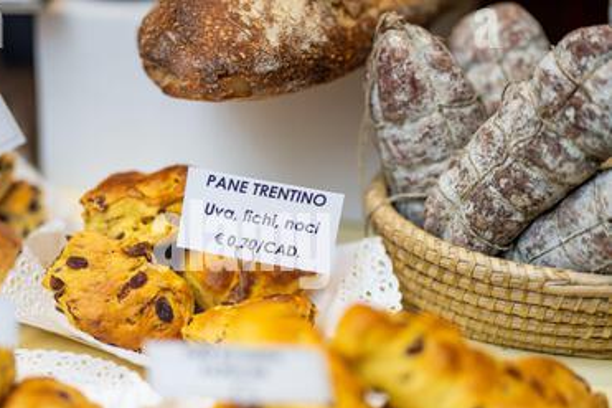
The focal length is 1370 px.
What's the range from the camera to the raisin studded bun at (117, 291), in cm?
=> about 75.1 centimeters
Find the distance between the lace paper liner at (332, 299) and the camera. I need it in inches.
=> about 31.4 inches
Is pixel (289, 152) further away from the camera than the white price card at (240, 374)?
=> yes
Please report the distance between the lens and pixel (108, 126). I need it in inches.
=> about 40.6 inches
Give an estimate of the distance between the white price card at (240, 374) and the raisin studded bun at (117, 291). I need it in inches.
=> about 7.0 inches
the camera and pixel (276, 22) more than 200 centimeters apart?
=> no
